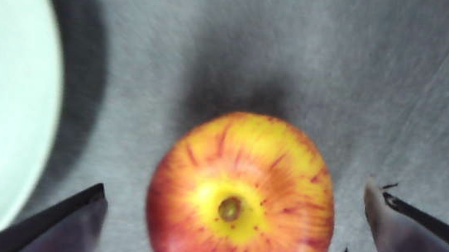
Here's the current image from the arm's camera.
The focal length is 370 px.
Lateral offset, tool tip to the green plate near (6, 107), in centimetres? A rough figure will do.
Left by 11 cm
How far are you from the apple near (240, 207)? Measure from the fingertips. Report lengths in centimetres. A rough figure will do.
1 cm
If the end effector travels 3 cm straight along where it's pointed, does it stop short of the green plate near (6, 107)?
Yes
